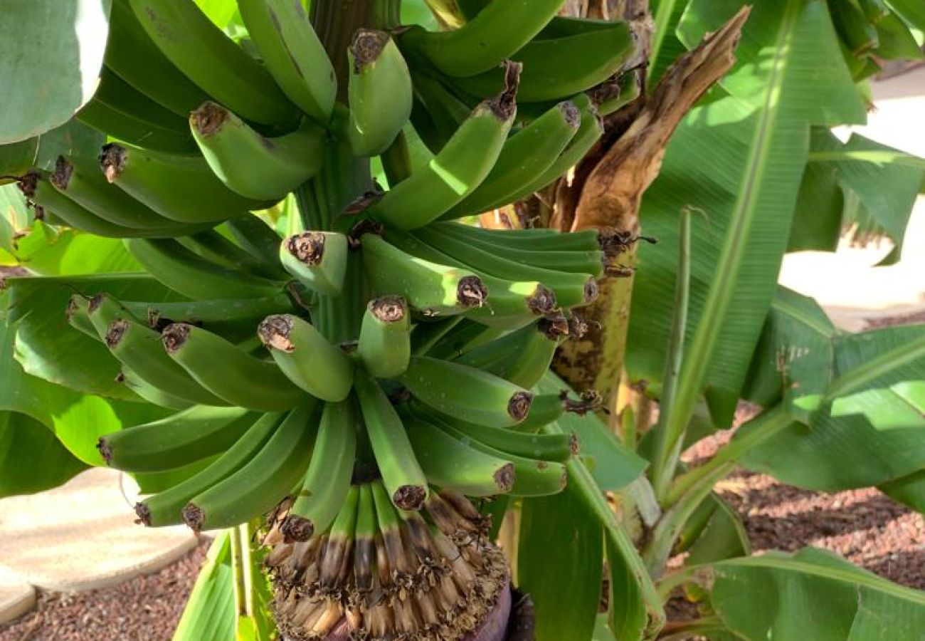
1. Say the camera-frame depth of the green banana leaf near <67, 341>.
1.211 m
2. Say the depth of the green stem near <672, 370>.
1.701 m
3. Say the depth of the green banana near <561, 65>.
0.970 m
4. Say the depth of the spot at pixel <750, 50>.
1.708 m
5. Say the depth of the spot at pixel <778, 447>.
1.808 m
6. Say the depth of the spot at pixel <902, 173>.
1.813 m
